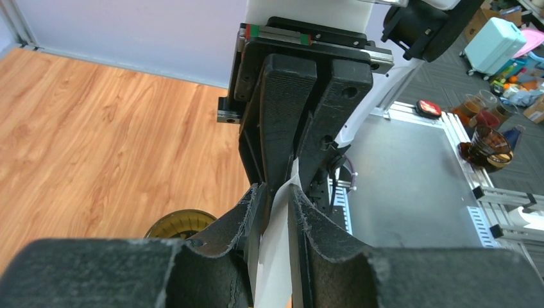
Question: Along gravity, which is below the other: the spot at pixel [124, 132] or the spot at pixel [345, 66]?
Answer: The spot at pixel [124, 132]

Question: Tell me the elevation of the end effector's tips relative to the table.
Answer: Approx. 393 mm

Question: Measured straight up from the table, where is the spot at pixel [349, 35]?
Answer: Approx. 458 mm

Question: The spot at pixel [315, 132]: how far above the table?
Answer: Approx. 416 mm

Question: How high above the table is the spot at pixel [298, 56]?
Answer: Approx. 450 mm

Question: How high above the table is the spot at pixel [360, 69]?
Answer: Approx. 452 mm

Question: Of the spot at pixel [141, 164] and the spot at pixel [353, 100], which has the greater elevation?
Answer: The spot at pixel [353, 100]

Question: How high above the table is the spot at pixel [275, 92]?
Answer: Approx. 438 mm

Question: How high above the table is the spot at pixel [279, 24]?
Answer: Approx. 455 mm

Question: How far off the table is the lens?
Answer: Approx. 520 mm

